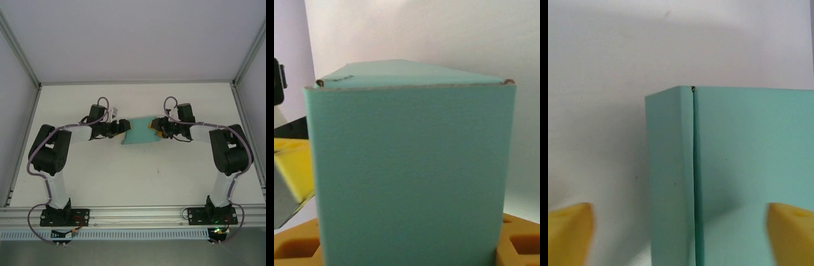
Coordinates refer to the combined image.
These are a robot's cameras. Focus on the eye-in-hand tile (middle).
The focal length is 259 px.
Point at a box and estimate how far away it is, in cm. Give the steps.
Position in the image: (410, 165)
Edges: (313, 172), (506, 172)
Size in the image = 506 − 313 = 193 px
True size ≈ 4.3 cm
Distance = focal length × true size / size in the image = 259 × 4.3 / 193 = 5.8 cm
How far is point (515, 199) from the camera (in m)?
0.133
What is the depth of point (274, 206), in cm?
14.3
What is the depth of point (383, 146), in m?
0.054
